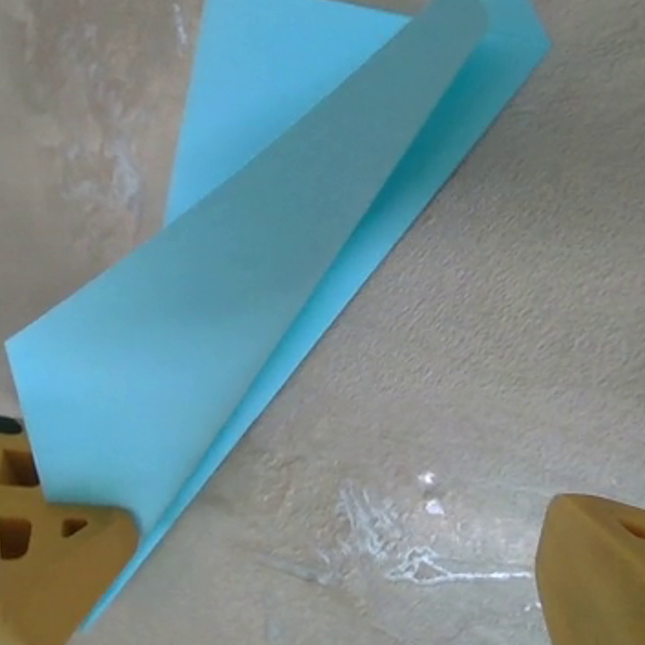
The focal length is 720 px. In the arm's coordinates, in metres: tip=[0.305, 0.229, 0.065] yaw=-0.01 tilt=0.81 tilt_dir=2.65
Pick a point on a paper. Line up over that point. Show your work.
Paper: pixel (267, 273)
Going straight down, the gripper lands at: (467, 425)
Gap right in the picture: about -0.023 m
Gap up in the picture: about 0.030 m
Picture right, in the arm's axes = (cos(yaw), sin(yaw)) = (cos(-0.01), sin(-0.01)) = (1.000, -0.010)
Picture up, in the arm's axes = (-sin(yaw), cos(yaw)) = (0.010, 1.000)
Move = gap right * picture right + gap up * picture up = -0.023 * (1.000, -0.010) + 0.030 * (0.010, 1.000) = (-0.023, 0.030) m
Target = tip + move = (0.305, 0.229) + (-0.023, 0.030) = (0.282, 0.259) m
Distance to move = sqrt((-0.023)^2 + 0.030^2) = 0.038 m
Lined up already (within 0.02 m)? 0.038 >= 0.02, so no
